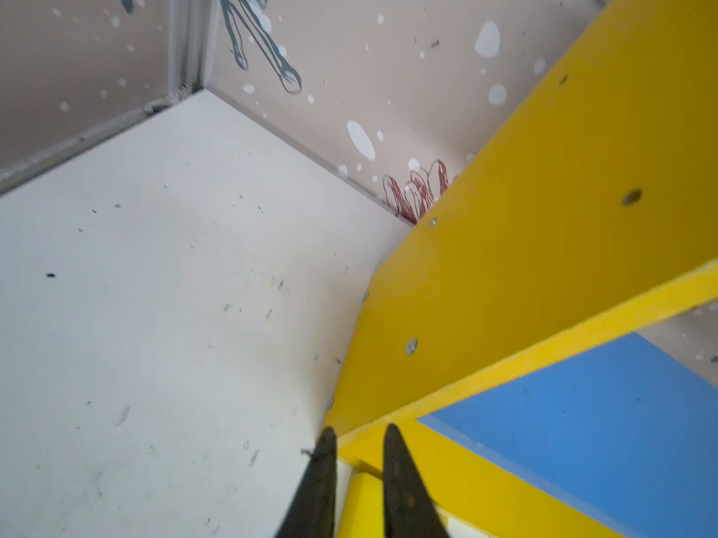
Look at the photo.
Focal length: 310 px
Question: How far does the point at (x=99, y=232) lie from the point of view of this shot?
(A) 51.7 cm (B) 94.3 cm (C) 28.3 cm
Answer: C

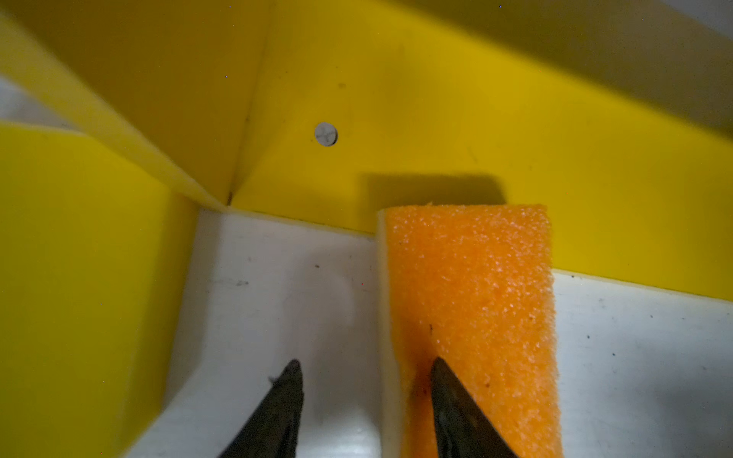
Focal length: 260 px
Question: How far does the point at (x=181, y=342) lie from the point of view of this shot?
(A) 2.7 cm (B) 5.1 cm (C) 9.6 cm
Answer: C

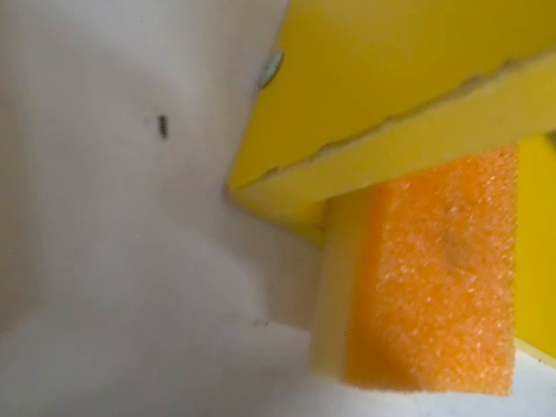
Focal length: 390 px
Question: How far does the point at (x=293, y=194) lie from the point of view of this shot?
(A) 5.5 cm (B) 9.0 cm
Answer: B

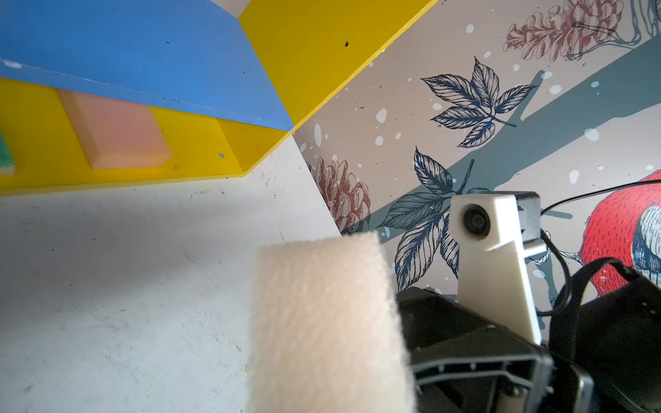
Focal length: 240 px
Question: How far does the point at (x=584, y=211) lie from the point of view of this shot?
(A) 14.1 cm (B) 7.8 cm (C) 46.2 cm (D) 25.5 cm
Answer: C

